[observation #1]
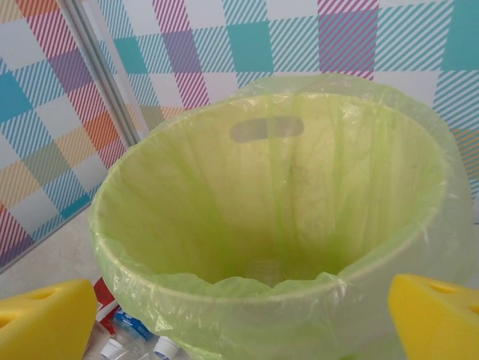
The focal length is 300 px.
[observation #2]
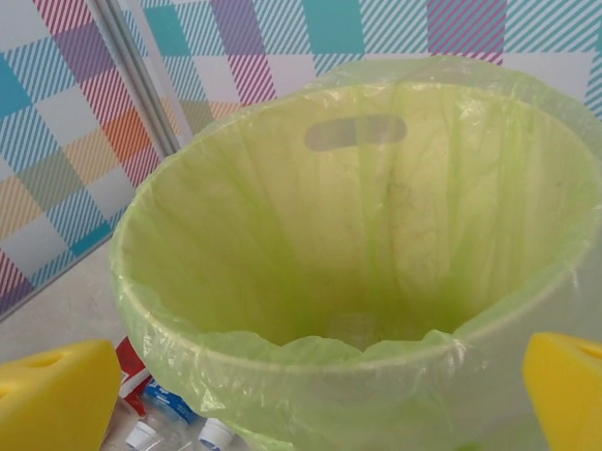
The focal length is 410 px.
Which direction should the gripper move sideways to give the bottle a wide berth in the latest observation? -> Right
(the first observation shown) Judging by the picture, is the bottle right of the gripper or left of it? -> Left
